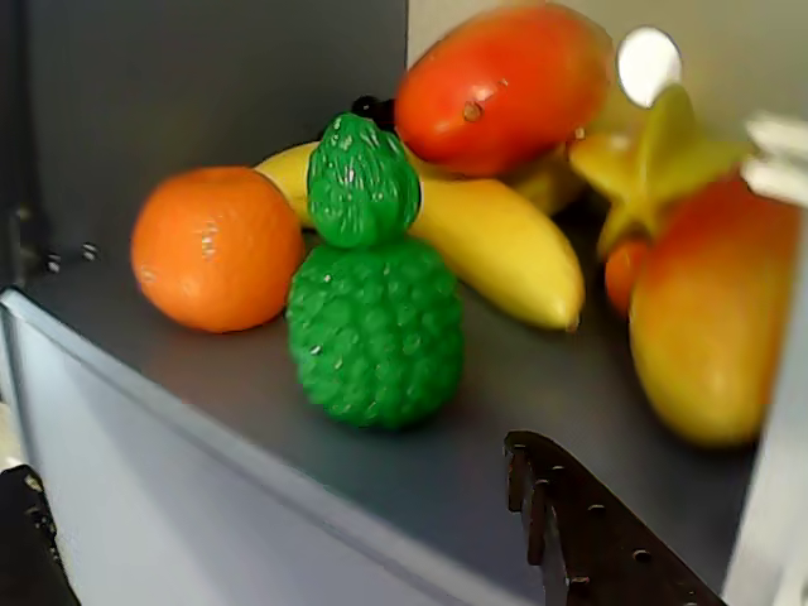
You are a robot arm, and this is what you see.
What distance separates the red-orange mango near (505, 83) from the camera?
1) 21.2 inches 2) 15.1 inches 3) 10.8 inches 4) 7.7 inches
3

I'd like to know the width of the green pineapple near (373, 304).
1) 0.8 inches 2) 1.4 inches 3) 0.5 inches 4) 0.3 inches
2

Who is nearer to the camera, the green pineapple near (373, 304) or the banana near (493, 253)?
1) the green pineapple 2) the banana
1

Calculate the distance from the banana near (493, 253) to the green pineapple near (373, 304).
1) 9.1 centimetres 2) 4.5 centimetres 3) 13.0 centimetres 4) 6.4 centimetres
1

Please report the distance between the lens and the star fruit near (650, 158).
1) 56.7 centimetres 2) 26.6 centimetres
2

